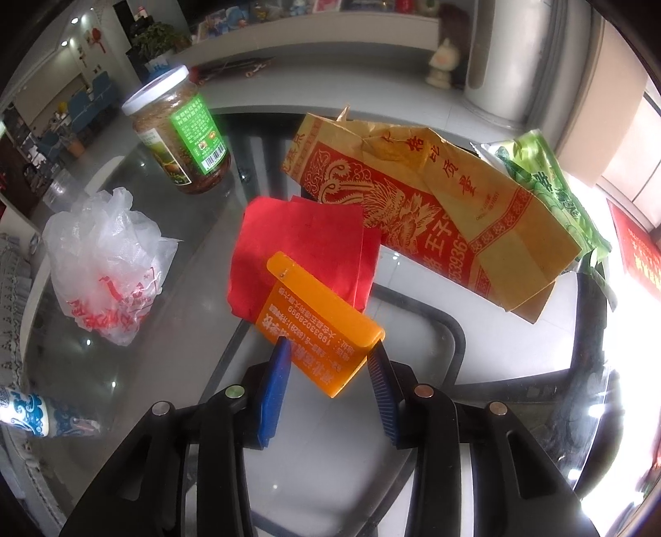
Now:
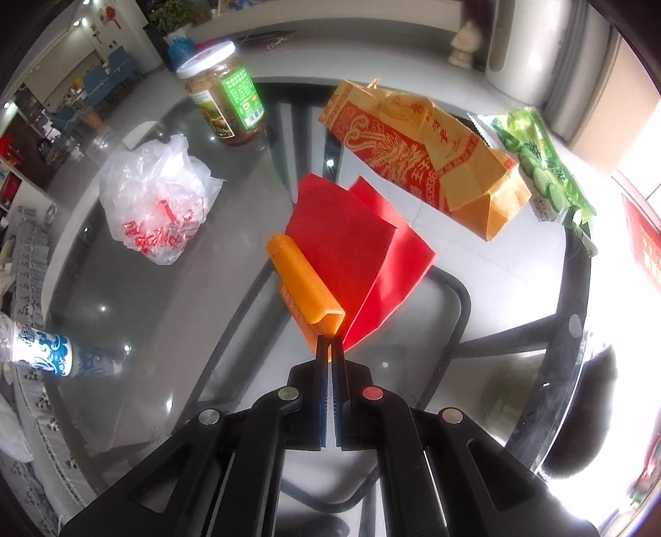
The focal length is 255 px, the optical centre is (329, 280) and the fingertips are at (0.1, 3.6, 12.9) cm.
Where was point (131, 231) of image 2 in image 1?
[76, 311]
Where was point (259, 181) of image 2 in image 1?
[225, 233]
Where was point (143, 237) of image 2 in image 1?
[91, 317]
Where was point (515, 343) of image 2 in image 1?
[523, 392]
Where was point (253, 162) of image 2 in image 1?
[218, 210]
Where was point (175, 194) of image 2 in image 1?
[117, 269]
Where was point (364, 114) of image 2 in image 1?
[342, 158]
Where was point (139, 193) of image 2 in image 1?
[77, 267]
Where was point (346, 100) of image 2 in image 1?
[315, 141]
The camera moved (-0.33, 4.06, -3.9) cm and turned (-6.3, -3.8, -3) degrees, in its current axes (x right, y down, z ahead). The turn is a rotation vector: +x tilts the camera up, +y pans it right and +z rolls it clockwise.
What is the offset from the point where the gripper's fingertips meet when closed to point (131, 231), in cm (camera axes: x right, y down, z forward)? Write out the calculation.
In image 1: (76, 311)
Lens distortion: too large to triangulate
Depth by eye ≈ 15.8 cm
Right of the camera ≈ -16.1 cm
Down from the camera ≈ -4.0 cm
Offset = (right, down, depth) - fingertips = (-16.1, -4.0, 15.8) - (0.1, 3.6, 12.9) = (-16.2, -7.6, 2.9) cm
Would the fingertips close on that exact spot? no
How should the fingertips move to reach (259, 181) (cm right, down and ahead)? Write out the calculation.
In image 1: (225, 233)
Lens distortion: too large to triangulate
Depth by eye ≈ 31.2 cm
Right of the camera ≈ -9.3 cm
Down from the camera ≈ -13.3 cm
Offset = (right, down, depth) - fingertips = (-9.3, -13.3, 31.2) - (0.1, 3.6, 12.9) = (-9.4, -16.9, 18.3) cm
Would the fingertips close on that exact spot? no
